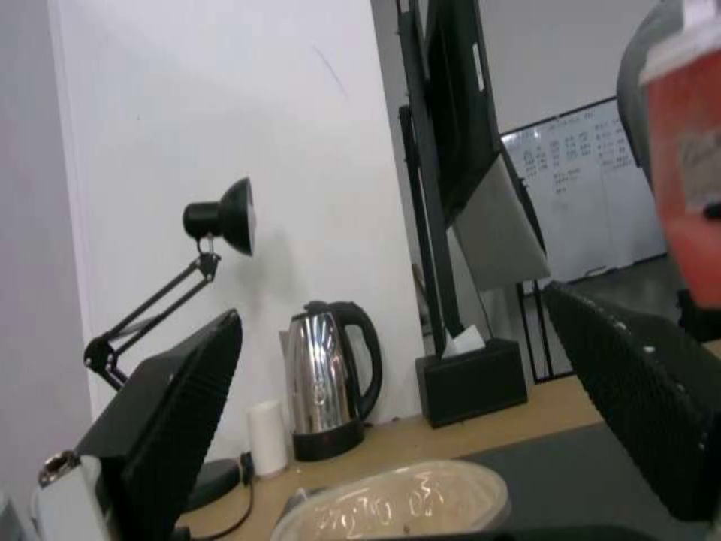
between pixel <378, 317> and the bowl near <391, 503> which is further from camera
For pixel <378, 317> versus the bowl near <391, 503>, the deeper object is pixel <378, 317>.
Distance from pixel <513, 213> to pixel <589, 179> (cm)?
A string stretched from pixel <589, 179> to pixel <513, 213> would measure 120.1 centimetres.
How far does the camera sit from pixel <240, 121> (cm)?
From where the picture was taken, pixel <240, 121> is about 90.0 centimetres away.
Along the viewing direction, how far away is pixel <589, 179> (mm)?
Along the camera's viewing axis, pixel <589, 179> is 2586 millimetres out.
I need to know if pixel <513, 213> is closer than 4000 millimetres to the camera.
Yes.
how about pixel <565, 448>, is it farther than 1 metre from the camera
No.
